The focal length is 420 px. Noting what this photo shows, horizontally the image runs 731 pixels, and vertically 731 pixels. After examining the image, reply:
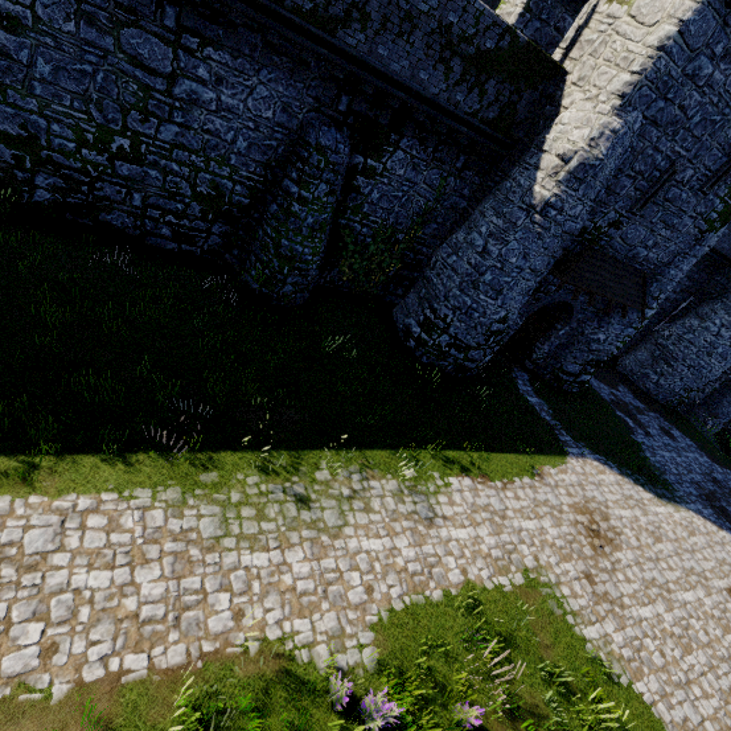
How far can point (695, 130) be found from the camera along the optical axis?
1381 cm

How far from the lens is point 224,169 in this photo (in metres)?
12.9

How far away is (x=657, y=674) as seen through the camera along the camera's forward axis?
11.4 m

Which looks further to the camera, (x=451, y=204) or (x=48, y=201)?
(x=451, y=204)

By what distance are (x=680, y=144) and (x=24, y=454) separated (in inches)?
781

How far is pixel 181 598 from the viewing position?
728 cm

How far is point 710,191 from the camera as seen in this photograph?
52.5ft

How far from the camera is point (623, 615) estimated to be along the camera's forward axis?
40.1 feet

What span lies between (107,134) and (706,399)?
3979 cm

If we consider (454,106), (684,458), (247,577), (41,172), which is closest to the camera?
(247,577)

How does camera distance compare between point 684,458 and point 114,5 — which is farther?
point 684,458

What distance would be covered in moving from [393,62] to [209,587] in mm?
13760

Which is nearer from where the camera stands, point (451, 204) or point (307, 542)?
point (307, 542)

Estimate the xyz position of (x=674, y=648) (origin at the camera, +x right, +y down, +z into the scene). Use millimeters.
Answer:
(8377, 7676, 12344)

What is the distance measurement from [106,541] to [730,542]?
74.4 feet

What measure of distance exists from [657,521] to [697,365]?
14.8 meters

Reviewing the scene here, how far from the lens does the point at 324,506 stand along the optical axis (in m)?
9.97

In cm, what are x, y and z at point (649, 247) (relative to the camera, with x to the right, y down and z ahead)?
(1140, -480, 1755)

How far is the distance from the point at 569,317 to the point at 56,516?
776 inches

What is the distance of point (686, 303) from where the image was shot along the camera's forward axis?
87.2 ft

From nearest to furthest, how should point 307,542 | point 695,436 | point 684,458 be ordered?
point 307,542 < point 684,458 < point 695,436

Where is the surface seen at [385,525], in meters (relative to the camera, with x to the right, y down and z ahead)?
(0.44, 3.85, 10.47)

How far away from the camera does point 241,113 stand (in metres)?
11.9
